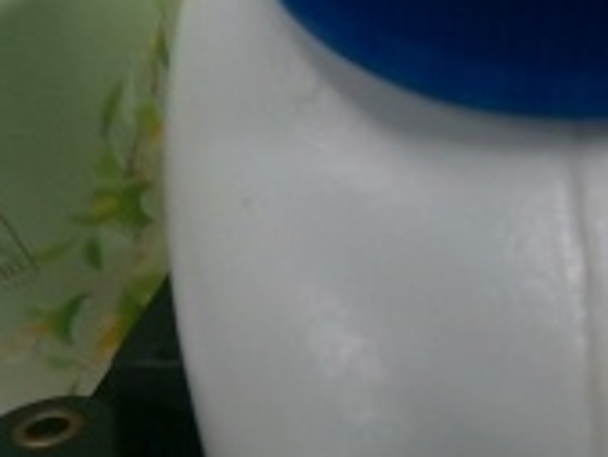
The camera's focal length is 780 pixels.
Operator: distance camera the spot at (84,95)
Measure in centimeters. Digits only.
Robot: 10.3
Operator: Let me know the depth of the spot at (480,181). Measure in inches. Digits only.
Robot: 2.4
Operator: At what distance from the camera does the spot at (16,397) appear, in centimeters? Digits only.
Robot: 14.2
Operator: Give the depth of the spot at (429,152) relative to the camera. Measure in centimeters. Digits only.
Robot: 6.3
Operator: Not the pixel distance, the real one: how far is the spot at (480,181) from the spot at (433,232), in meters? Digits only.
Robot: 0.006
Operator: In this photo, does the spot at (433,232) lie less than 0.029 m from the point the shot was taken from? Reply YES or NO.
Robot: NO.
